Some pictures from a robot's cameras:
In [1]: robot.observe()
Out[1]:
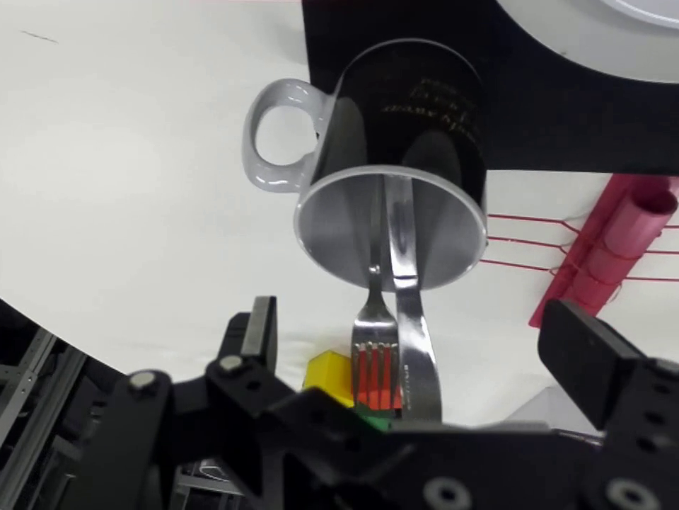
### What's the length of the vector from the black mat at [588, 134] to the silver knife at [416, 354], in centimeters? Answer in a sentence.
The actual distance between the black mat at [588, 134] and the silver knife at [416, 354] is close to 16.5 cm.

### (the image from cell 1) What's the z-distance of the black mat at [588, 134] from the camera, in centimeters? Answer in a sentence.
The distance from the camera to the black mat at [588, 134] is 28.6 cm.

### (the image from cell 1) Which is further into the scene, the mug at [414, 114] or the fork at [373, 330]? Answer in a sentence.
For the mug at [414, 114] versus the fork at [373, 330], the deeper object is the fork.

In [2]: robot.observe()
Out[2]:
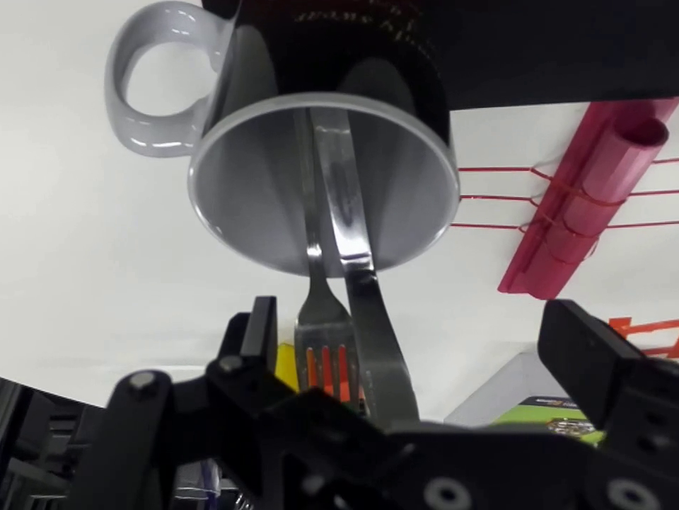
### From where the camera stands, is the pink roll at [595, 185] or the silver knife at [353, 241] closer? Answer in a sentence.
Between the pink roll at [595, 185] and the silver knife at [353, 241], the lens is nearest to the silver knife.

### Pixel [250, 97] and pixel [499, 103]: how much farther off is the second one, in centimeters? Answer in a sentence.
Pixel [499, 103] is more remote from the camera than pixel [250, 97] by 11.6 cm.

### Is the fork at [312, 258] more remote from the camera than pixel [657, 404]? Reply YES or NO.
YES.

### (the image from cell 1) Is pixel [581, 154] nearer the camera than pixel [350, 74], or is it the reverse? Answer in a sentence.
Out of pixel [581, 154] and pixel [350, 74], closest to the camera is pixel [350, 74].

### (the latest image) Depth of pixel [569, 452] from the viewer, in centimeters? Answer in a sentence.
By my estimate, pixel [569, 452] is 8.5 cm from the camera.

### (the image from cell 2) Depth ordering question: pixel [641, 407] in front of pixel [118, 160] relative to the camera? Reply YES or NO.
YES.

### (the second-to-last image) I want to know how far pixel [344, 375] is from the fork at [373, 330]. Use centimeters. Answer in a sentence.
The estimated distance from the fork at [373, 330] to pixel [344, 375] is 32.1 cm.

